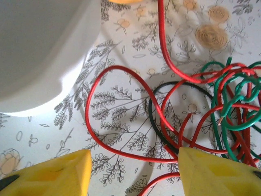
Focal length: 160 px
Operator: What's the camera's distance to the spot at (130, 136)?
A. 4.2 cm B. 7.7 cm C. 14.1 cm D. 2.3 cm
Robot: C. 14.1 cm
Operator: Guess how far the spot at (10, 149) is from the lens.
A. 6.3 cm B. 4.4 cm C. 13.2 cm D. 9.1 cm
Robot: C. 13.2 cm
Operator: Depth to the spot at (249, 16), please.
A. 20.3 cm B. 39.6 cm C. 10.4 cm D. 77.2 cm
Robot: A. 20.3 cm
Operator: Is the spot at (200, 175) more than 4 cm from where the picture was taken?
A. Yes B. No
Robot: A. Yes
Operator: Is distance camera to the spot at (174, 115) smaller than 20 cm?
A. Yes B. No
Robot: A. Yes
